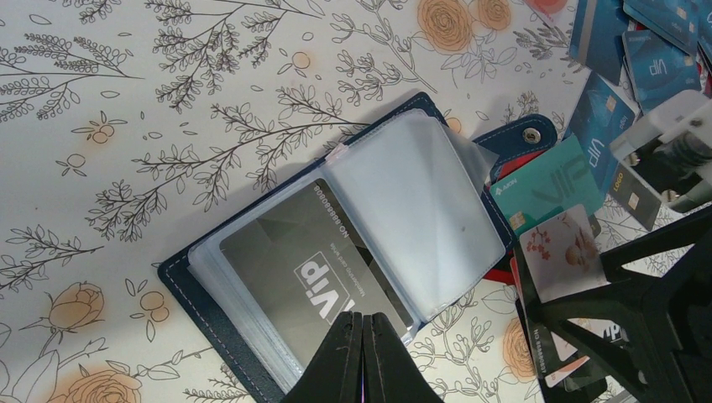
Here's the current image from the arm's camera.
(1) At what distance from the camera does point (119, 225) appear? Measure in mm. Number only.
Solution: 149
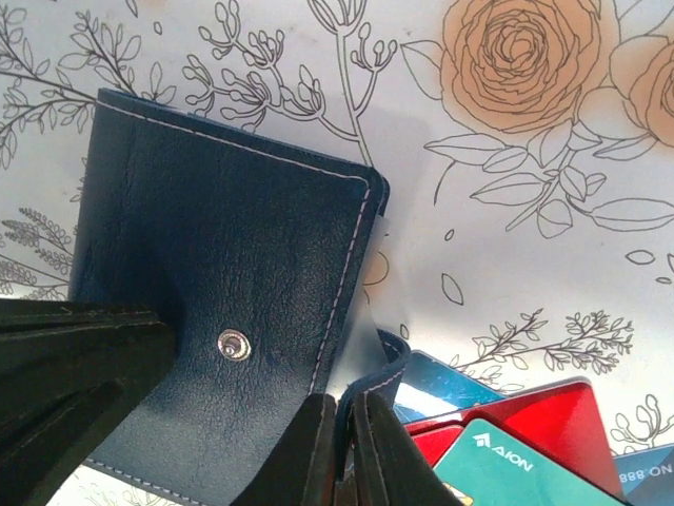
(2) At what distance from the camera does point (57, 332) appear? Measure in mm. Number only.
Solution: 88
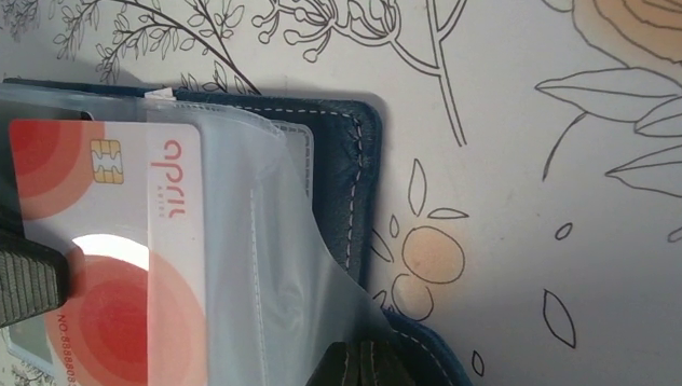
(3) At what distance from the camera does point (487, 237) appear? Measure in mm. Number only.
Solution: 81
